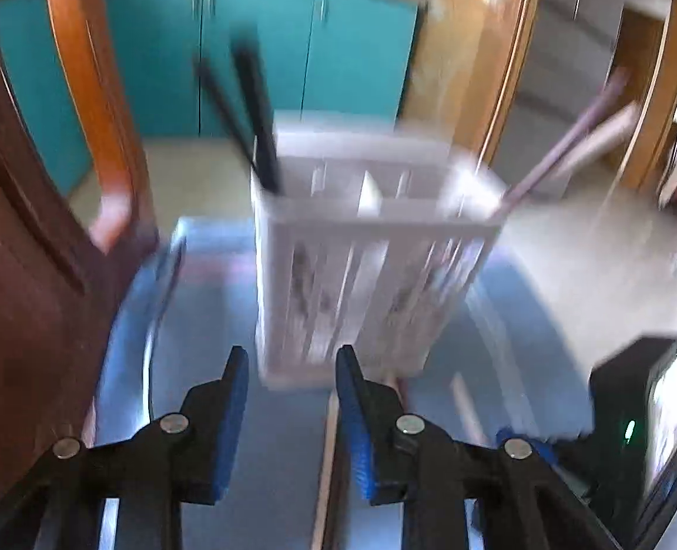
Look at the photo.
Input: Estimate the distance between the camera and the spot at (552, 274). (in centimeters) Leave out the unit.
Output: 124.7
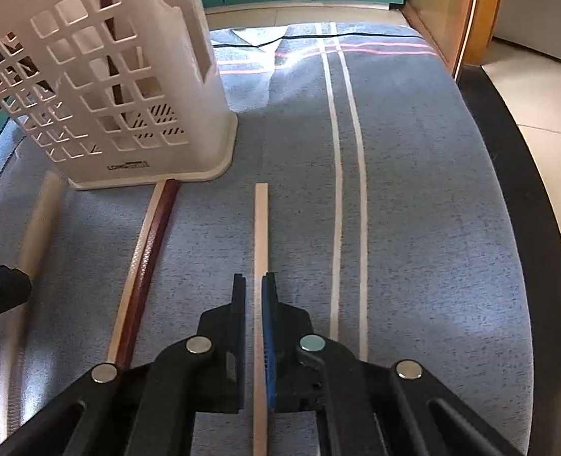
Input: Estimate the distance between the camera and the spot at (41, 336). (in centimeters) Leave out the unit.
Output: 14.0
